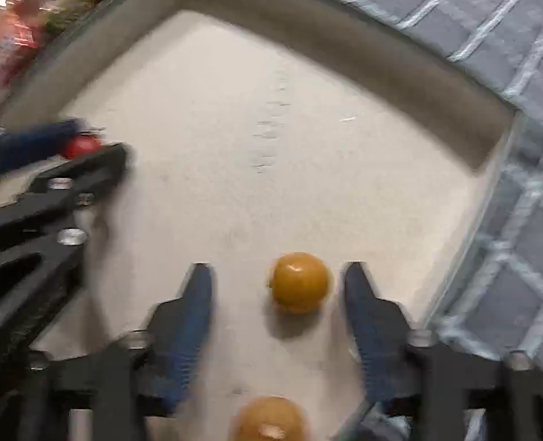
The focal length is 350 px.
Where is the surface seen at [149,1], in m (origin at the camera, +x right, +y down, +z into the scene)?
(-0.074, -0.129, 0.171)

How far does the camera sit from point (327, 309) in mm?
132

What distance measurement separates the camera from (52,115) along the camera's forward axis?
6.57 inches

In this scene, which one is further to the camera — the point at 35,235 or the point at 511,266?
the point at 511,266

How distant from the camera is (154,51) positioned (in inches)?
7.02

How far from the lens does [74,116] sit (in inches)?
6.58

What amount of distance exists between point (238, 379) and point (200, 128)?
0.111 meters

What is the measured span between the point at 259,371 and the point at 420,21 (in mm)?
215

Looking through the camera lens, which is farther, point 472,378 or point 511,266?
point 511,266

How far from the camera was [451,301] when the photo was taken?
0.430 ft

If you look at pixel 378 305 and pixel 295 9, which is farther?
pixel 295 9

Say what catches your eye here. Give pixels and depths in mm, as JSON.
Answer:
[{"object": "yellow fruit", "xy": [300, 281], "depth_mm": 117}, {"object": "checked cloth", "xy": [542, 115], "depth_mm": 154}]

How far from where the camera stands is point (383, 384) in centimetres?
7.2

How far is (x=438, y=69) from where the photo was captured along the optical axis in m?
0.135

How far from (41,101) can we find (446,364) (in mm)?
212

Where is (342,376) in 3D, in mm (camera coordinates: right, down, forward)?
(26, 60, 123)

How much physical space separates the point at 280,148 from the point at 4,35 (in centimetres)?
48.4

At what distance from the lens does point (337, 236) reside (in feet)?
0.460
